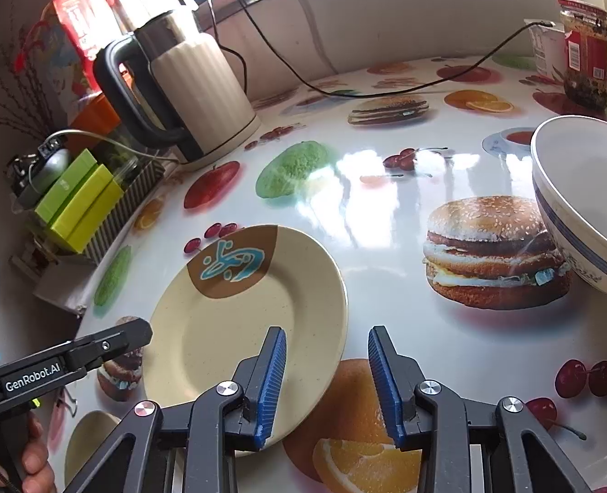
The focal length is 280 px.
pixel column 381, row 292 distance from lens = 0.147m
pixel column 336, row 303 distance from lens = 0.131m
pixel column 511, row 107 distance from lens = 0.208m
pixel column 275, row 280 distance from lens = 0.170m
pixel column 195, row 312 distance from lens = 0.183m
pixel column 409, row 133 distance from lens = 0.234m
